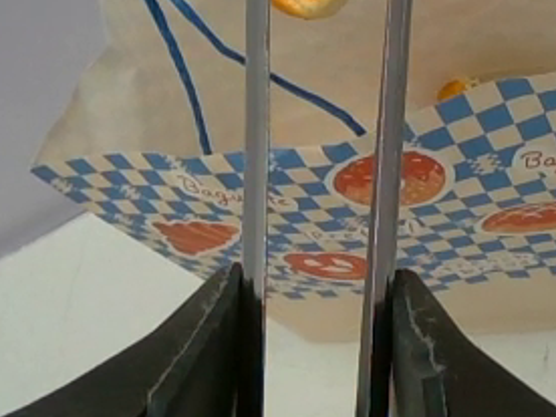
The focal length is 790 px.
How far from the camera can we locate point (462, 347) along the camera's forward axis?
103mm

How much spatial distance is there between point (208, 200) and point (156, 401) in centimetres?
28.3

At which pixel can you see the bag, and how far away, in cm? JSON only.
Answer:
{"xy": [494, 168], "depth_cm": 30.5}

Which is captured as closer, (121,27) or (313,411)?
(121,27)

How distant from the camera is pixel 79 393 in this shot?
91 millimetres

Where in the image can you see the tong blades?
(393, 107)

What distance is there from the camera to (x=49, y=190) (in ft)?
2.518

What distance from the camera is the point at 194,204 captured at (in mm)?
378

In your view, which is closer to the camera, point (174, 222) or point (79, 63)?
point (174, 222)

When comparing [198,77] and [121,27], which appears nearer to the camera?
[198,77]

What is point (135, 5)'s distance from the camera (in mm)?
409

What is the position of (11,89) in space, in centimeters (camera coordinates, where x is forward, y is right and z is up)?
(65.6, -21.4, 9.6)

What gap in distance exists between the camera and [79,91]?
0.401 meters

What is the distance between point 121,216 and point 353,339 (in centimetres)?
22.7

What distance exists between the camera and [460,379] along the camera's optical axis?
0.091 m

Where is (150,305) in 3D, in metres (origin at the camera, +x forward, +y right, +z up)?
(0.699, -0.109, -0.084)

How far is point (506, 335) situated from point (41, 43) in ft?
1.343

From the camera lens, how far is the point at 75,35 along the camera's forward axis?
623 mm

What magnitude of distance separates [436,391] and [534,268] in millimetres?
333
